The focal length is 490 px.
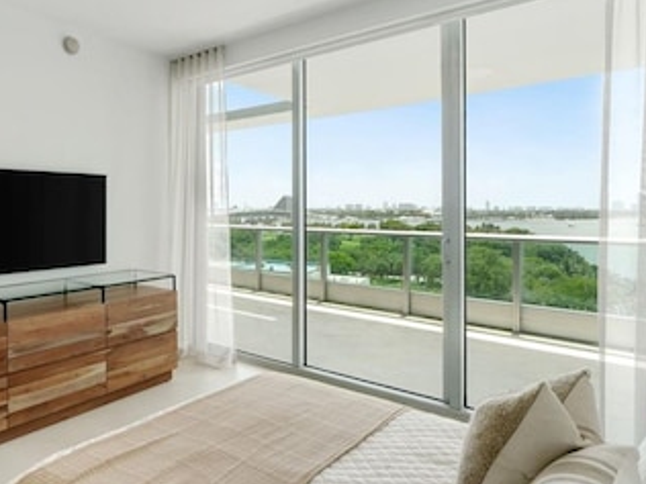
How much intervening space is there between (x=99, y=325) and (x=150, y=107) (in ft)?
6.49

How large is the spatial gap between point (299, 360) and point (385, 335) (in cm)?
73

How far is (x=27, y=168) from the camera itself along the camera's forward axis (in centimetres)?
303

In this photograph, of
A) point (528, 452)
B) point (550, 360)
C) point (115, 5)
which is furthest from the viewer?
point (550, 360)

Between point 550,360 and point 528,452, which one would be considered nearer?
point 528,452

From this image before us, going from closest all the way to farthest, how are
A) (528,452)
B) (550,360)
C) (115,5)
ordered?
1. (528,452)
2. (115,5)
3. (550,360)

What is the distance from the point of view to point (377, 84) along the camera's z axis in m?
3.65

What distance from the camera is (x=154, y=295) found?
350 cm

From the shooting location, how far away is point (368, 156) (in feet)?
12.1

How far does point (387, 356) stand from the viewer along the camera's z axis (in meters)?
4.03

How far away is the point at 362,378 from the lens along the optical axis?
3.80 meters

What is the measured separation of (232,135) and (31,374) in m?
2.38

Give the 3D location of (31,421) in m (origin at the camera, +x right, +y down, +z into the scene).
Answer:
(-1.73, 1.07, 2.69)

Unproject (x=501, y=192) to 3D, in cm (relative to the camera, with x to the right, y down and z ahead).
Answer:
(100, -32, 327)

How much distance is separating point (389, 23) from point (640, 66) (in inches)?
52.3

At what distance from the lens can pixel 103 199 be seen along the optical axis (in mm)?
3534

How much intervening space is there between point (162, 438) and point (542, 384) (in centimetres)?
118

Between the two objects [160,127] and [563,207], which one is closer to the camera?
[563,207]

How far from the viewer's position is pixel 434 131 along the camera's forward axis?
3.37 metres

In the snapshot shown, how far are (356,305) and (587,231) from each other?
5.85 feet

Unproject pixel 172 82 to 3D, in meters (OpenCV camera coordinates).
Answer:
(-1.36, -1.43, 4.12)

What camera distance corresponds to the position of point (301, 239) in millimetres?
3924

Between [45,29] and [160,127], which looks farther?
[160,127]
